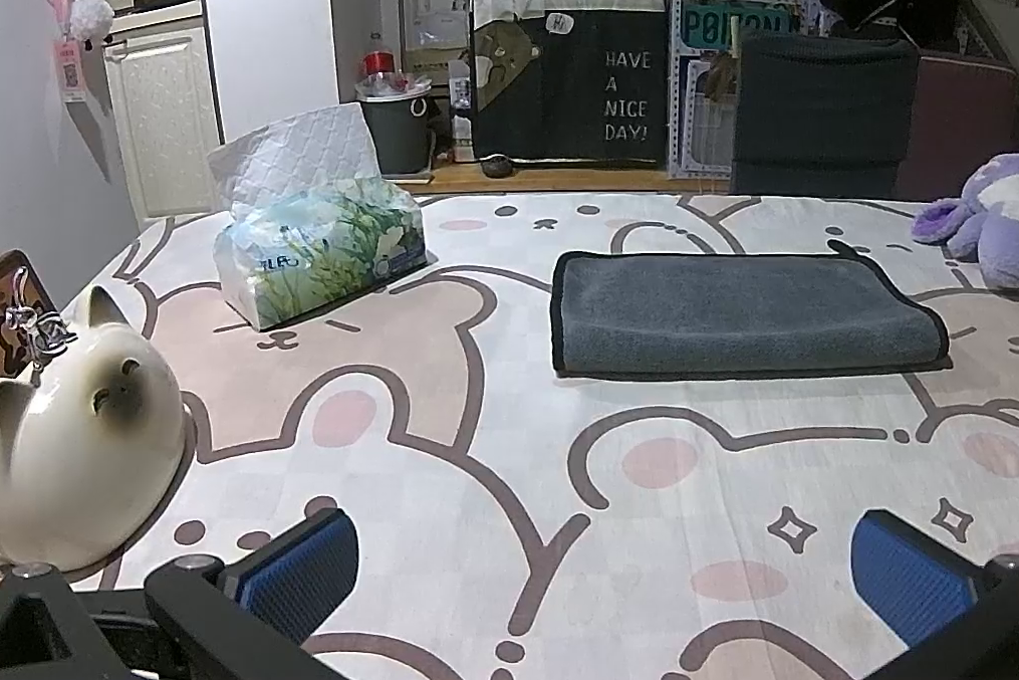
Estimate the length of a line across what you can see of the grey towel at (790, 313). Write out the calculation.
Real span ≈ 29.5 cm
Edges: (552, 317), (933, 312)
Apparent span = √((933 − 552)² + (317 − 312)²) = 381 px
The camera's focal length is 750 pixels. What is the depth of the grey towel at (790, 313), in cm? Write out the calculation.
Distance = focal length × real span ÷ apparent span = 750 × 29.5 ÷ 381 = 58.1 cm
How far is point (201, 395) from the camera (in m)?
0.502
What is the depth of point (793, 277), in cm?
64.7
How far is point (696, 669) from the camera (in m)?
0.326
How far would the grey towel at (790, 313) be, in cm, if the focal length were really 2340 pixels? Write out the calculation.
Distance = focal length × real span ÷ apparent span = 2340 × 29.5 ÷ 381 = 181.2 cm
